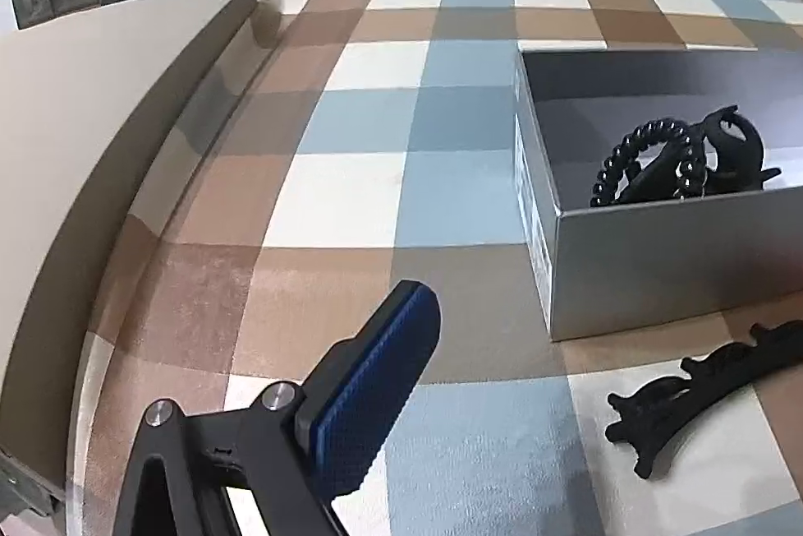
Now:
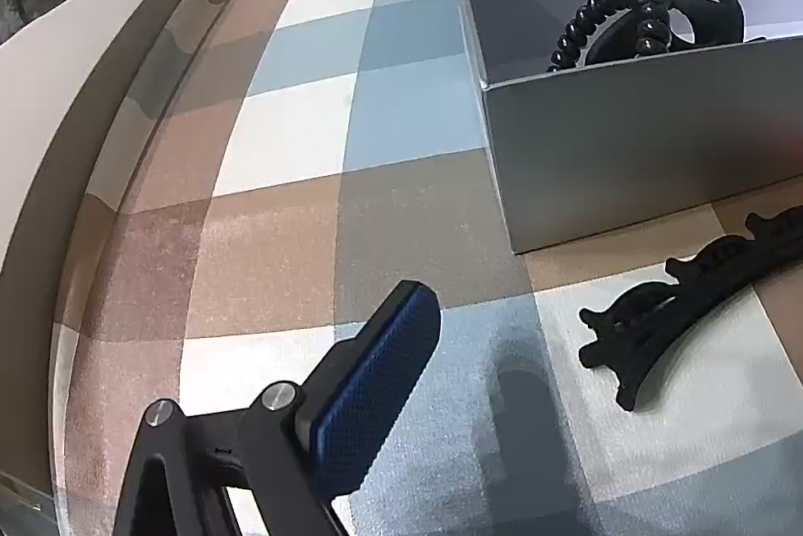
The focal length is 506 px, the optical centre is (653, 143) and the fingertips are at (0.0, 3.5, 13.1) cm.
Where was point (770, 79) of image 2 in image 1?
[783, 218]
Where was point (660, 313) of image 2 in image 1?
[675, 401]
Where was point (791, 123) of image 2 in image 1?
[796, 254]
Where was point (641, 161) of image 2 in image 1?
[667, 276]
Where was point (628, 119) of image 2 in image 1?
[665, 249]
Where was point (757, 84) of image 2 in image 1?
[771, 221]
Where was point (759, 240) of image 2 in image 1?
[760, 347]
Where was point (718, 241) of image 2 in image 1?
[727, 346]
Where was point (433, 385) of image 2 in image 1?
[475, 444]
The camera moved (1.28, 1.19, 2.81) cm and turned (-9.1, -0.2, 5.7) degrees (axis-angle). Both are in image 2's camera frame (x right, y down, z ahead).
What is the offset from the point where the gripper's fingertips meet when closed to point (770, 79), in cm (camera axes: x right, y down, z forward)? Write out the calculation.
Same point in image 1: (783, 218)
Lens distortion: too large to triangulate
Estimated depth ≈ 13.8 cm
Right of the camera = (x - centre x) · depth / focal length = (770 - 653) · 13.8 / 506 = 3.2 cm
Down from the camera = (y - centre y) · depth / focal length = (79 - 143) · 13.8 / 506 = -1.7 cm
From the fingertips = (right, down, depth) - fingertips = (3.2, -1.7, 13.8) - (0.0, 3.5, 13.1) = (3.2, -5.2, 0.7) cm
Would the fingertips close on that exact spot? no
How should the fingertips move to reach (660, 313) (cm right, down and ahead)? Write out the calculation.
Same point in image 1: (675, 401)
Lens distortion: too large to triangulate
Estimated depth ≈ 13.0 cm
Right of the camera = (x - centre x) · depth / focal length = (660 - 653) · 13.0 / 506 = 0.2 cm
Down from the camera = (y - centre y) · depth / focal length = (313 - 143) · 13.0 / 506 = 4.4 cm
From the fingertips = (right, down, depth) - fingertips = (0.2, 4.4, 13.0) - (0.0, 3.5, 13.1) = (0.2, 0.9, -0.1) cm
Would the fingertips close on that exact spot? maybe
